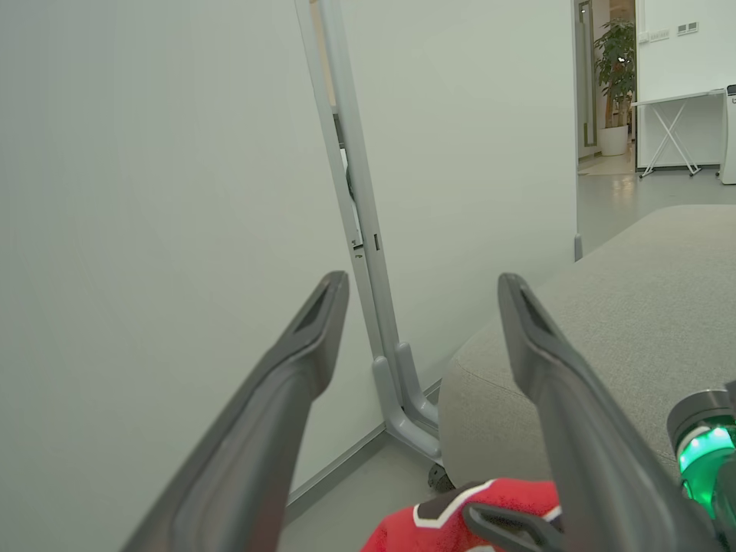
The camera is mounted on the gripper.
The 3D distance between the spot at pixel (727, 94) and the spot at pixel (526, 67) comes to 91.4 inches.
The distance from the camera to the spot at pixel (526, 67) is 37.8 inches.
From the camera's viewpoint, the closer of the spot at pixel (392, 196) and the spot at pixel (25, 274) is the spot at pixel (25, 274).
